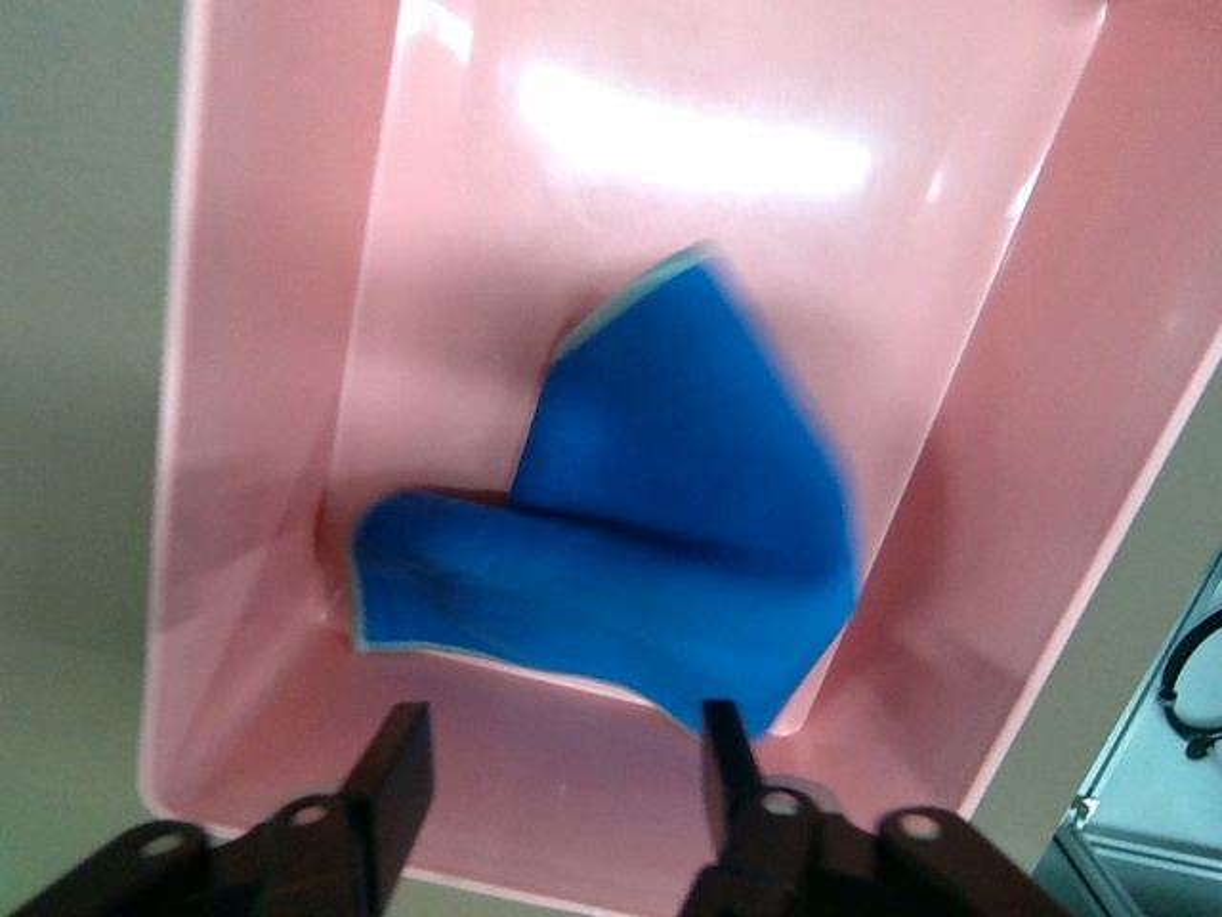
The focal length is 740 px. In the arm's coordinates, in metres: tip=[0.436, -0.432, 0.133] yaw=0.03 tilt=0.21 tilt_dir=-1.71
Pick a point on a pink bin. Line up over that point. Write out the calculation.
Pink bin: pixel (961, 195)
Going straight down, the gripper lands at: (594, 518)
Offset right in the picture: about 0.127 m
Offset up in the picture: about 0.113 m
Picture right, in the arm's axes = (cos(yaw), sin(yaw)) = (cos(0.03), sin(0.03)) = (1.000, 0.030)
Picture up, in the arm's axes = (-sin(yaw), cos(yaw)) = (-0.030, 1.000)
Move = offset right * picture right + offset up * picture up = 0.127 * (1.000, 0.030) + 0.113 * (-0.030, 1.000) = (0.124, 0.117) m
New position = tip + move = (0.436, -0.432) + (0.124, 0.117) = (0.560, -0.315) m
Distance to move = sqrt(0.124^2 + 0.117^2) = 0.170 m
Lined up already (within 0.02 m)? 0.170 >= 0.02, so no
